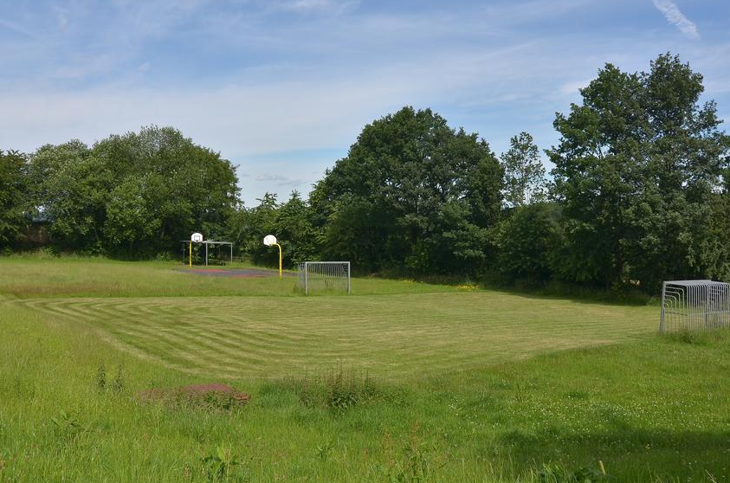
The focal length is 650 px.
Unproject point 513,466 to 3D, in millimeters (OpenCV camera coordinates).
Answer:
(1457, 2196, 6260)

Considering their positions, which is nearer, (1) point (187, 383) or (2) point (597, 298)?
(1) point (187, 383)

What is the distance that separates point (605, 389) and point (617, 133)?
27570 millimetres

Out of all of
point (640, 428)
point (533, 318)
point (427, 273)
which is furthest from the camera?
point (427, 273)

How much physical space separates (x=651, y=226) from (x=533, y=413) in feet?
81.8

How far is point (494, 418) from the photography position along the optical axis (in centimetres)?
920

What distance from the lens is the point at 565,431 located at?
823 centimetres

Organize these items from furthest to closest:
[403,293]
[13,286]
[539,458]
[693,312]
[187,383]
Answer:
[403,293] → [13,286] → [693,312] → [187,383] → [539,458]

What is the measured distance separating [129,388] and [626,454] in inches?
267

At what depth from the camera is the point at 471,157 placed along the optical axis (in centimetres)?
4815

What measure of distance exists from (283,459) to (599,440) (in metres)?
4.20

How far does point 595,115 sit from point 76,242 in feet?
182

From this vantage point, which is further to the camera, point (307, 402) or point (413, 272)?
point (413, 272)

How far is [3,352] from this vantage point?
993cm

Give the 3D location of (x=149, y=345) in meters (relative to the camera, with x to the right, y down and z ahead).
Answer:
(-5.32, 2.58, 16.17)

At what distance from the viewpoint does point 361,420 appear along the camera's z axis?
878cm

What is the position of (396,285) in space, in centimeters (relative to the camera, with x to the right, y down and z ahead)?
(212, 296, 4360)

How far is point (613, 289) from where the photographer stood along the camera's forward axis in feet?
117

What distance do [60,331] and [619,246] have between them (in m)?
28.9

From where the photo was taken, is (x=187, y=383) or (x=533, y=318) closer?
(x=187, y=383)

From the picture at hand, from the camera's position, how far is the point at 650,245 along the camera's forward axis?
31648mm

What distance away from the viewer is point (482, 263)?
4634 centimetres

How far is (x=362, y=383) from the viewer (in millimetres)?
10334
